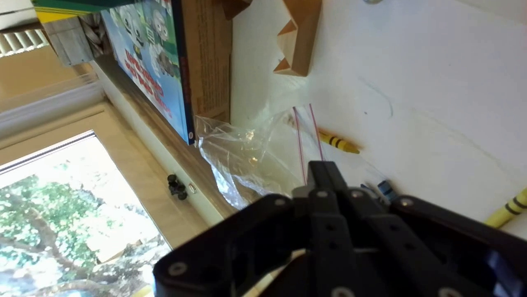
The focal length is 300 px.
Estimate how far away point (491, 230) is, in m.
0.103
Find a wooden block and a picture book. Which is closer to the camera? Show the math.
Wooden block: pixel (302, 45), depth ≈ 22.6 cm
Picture book: pixel (152, 62), depth ≈ 34.3 cm
Compare the depths: 22.6 < 34.3
Closer to the camera: wooden block
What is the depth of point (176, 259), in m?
0.089
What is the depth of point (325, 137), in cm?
26.5
